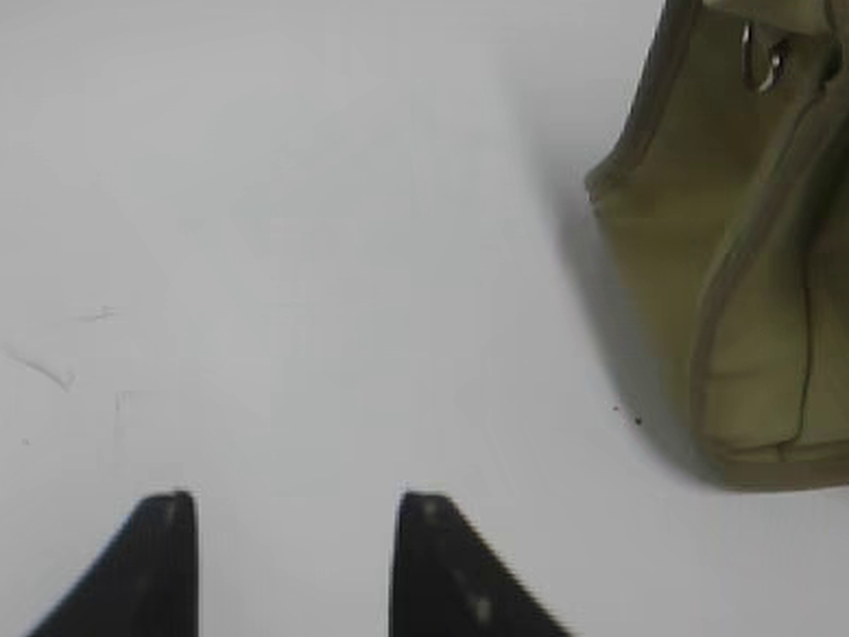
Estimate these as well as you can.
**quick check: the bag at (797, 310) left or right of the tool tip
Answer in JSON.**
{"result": "right"}

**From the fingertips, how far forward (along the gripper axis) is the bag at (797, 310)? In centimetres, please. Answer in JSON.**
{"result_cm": 14.8}

